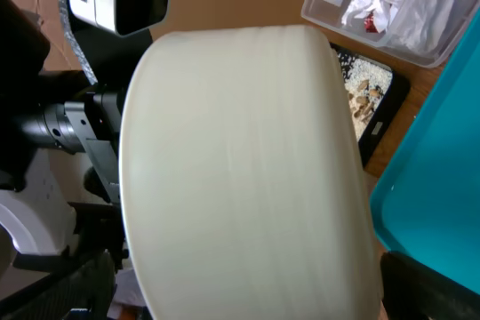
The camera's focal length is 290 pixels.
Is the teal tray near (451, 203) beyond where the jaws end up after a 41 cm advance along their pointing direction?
No
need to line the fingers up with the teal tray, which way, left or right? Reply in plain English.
With the gripper as reference, the teal tray sits to the right.
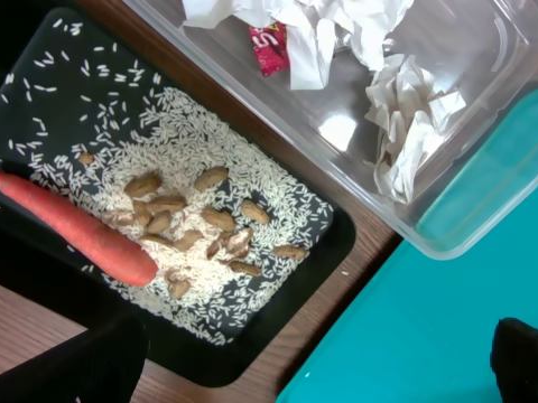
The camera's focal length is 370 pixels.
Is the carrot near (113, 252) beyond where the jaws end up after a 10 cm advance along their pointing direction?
Yes
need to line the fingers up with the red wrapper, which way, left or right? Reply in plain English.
With the gripper as reference, the red wrapper sits to the left.
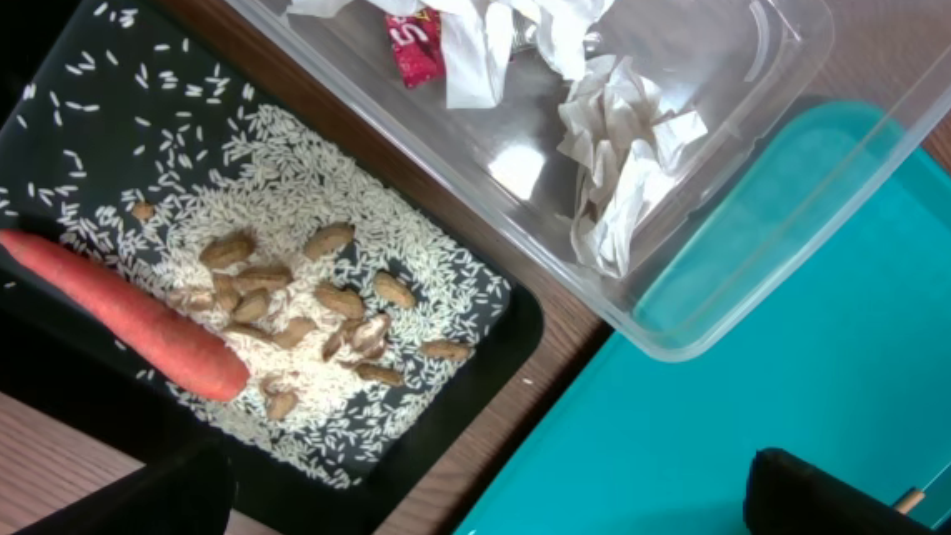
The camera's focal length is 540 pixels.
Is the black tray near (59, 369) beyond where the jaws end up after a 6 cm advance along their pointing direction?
Yes
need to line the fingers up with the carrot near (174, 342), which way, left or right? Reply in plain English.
With the gripper as reference, the carrot sits to the left.
